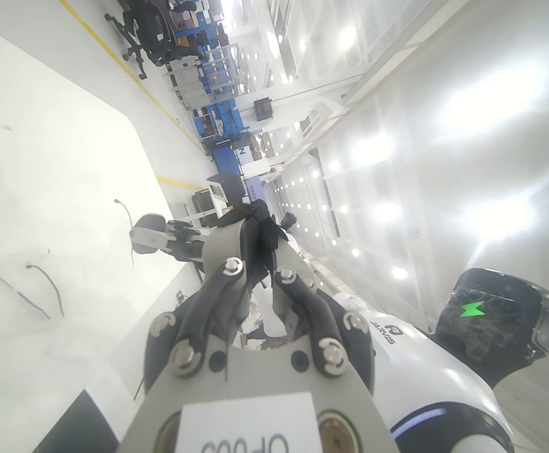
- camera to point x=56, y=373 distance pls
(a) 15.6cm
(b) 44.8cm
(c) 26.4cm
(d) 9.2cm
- c
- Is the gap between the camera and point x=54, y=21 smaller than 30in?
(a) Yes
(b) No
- b
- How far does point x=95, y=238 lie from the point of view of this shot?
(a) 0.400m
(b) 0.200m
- a
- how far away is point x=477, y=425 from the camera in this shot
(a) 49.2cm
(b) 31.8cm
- b
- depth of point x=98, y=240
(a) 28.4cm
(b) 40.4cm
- b
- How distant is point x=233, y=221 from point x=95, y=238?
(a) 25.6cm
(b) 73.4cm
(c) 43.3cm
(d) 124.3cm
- c
